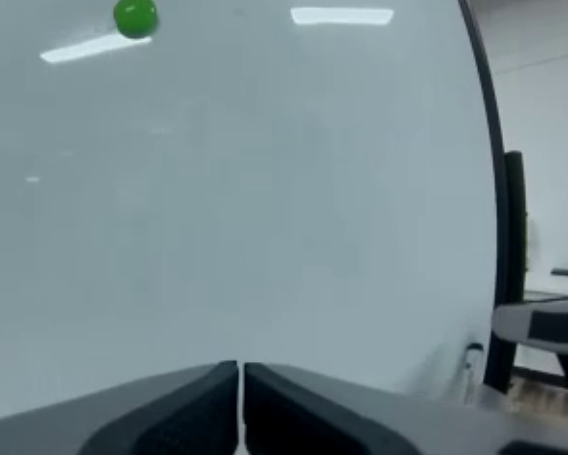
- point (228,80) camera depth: 18.4 cm.
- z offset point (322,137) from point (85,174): 5.2 cm.
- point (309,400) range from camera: 7.7 cm.
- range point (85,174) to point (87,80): 6.6 cm.
